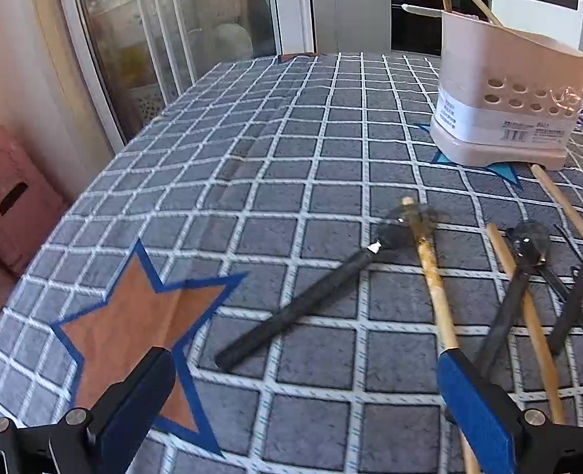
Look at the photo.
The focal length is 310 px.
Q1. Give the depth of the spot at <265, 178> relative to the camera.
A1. Around 0.256 m.

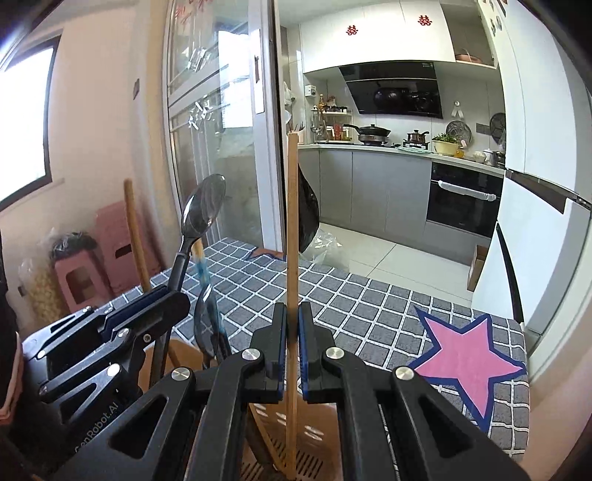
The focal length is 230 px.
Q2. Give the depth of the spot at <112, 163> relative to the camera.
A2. Around 1.117 m.

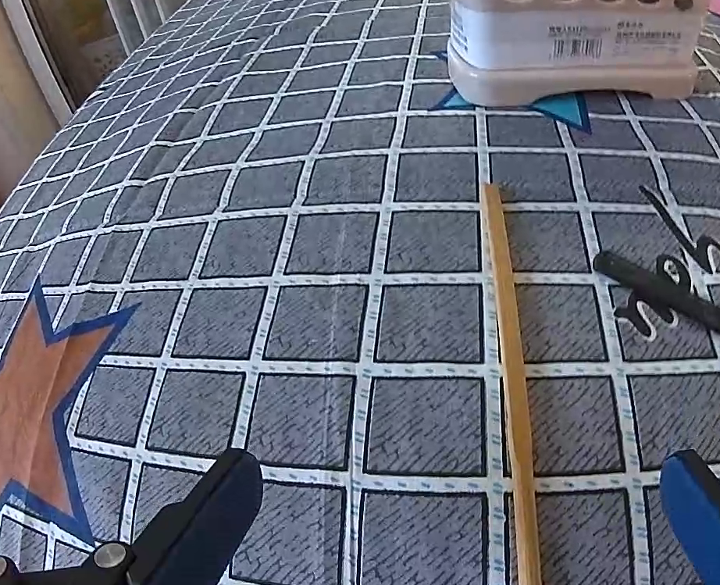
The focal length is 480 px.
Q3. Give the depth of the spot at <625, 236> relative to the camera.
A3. Around 0.176 m.

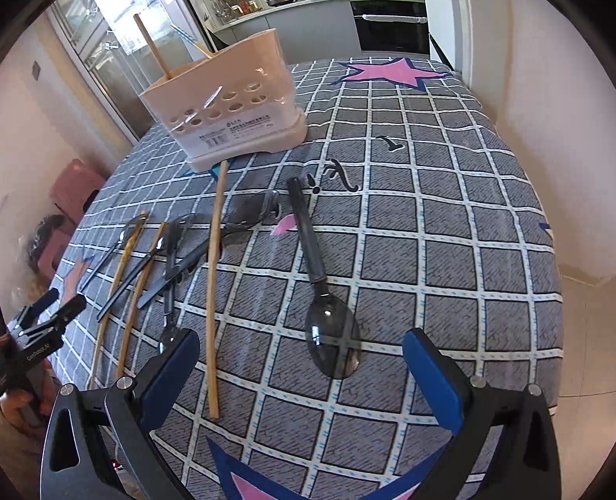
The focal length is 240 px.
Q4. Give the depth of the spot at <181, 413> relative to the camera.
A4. Around 0.126 m.

